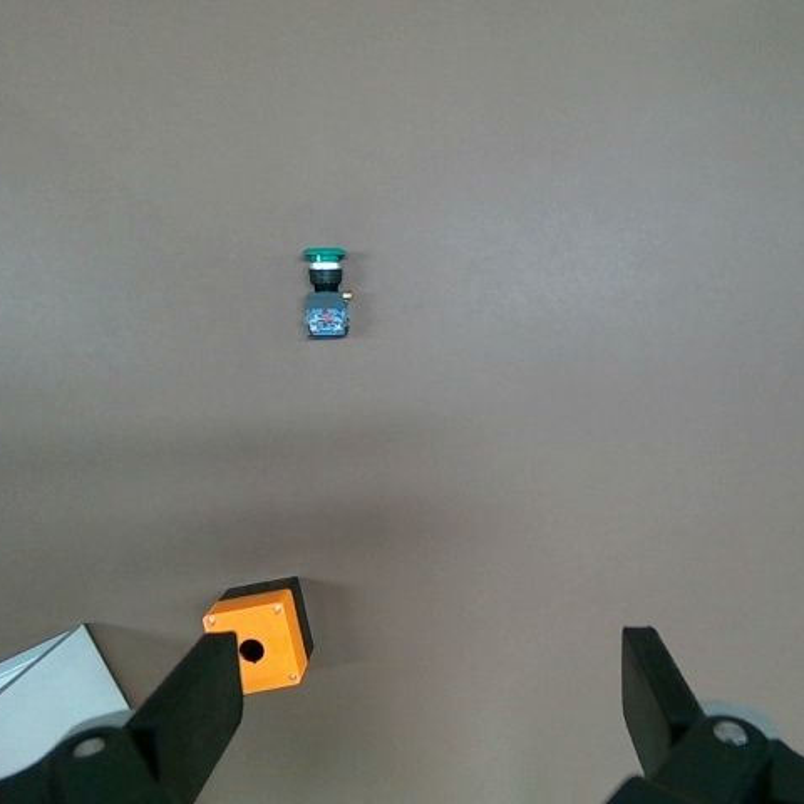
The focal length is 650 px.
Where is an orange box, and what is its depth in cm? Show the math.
Position in the image: (263, 612)
Opposite edges: (247, 587), (270, 690)
Span in the image = √((270 - 247)² + (690 - 587)²) = 106 px
True span ≈ 9.6 cm
Distance from the camera = focal length · true span / span in the image = 650 · 9.6 / 106 = 58.9 cm
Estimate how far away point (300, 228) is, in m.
0.594
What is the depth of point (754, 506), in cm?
64.5
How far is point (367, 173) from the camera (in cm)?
59.0
